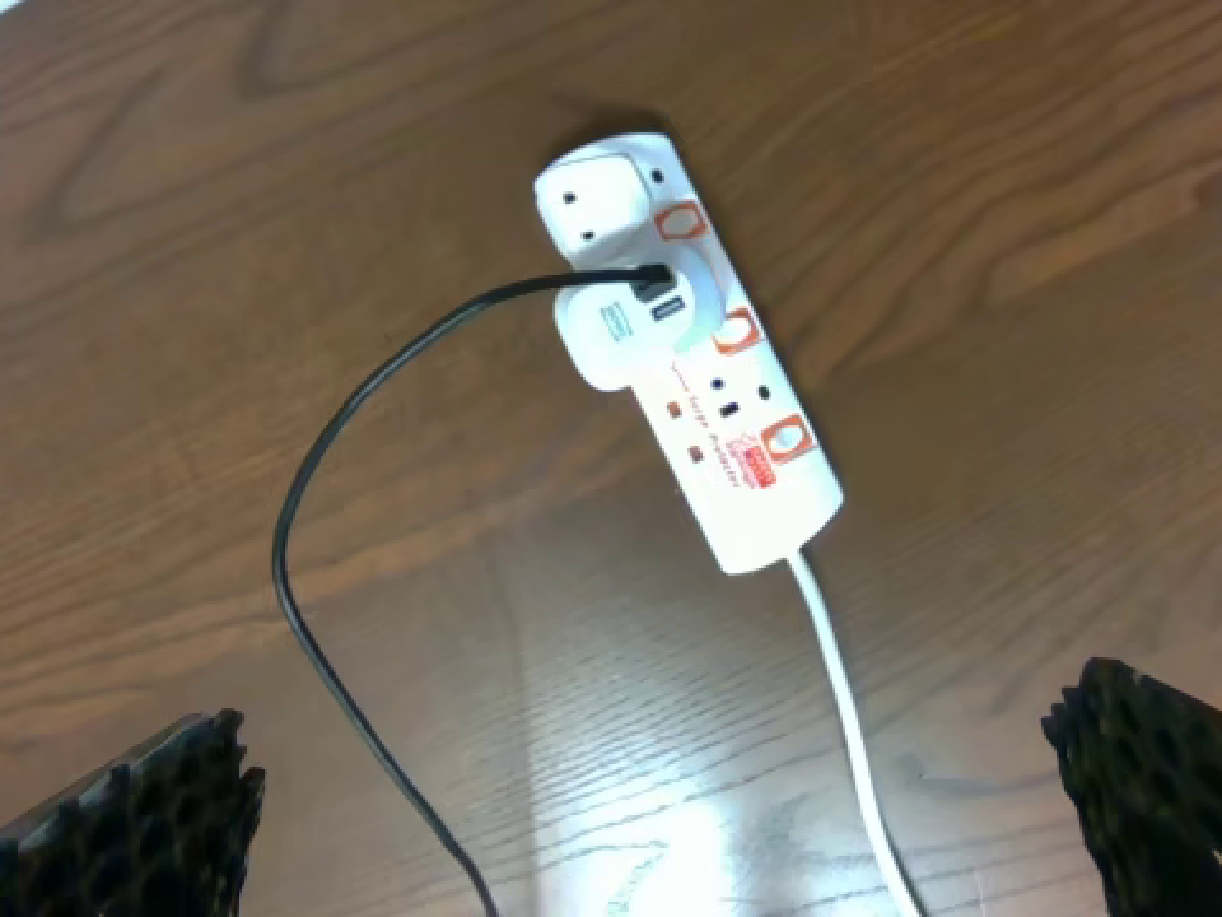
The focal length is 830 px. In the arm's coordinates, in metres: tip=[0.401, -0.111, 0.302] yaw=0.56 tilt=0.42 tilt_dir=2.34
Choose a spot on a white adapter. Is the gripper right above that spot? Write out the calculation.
White adapter: pixel (670, 342)
Spot straight below the gripper: (685, 516)
Gap right in the image ≈ -0.005 m
Gap up in the image ≈ 0.077 m
Image right, in the arm's axes = (cos(yaw), sin(yaw)) = (cos(0.56), sin(0.56)) = (0.847, 0.531)
Image up, in the arm's axes = (-sin(yaw), cos(yaw)) = (-0.531, 0.847)
Move = gap right × image right + gap up × image up = -0.005 × (0.847, 0.531) + 0.077 × (-0.531, 0.847) = (-0.045, 0.063) m
Target = tip + move = (0.401, -0.111) + (-0.045, 0.063) = (0.356, -0.048) m
Distance to move = √((-0.045)² + 0.063²) = 0.077 m
Lined up (within 0.02 m)? 0.077 ≥ 0.02, so no
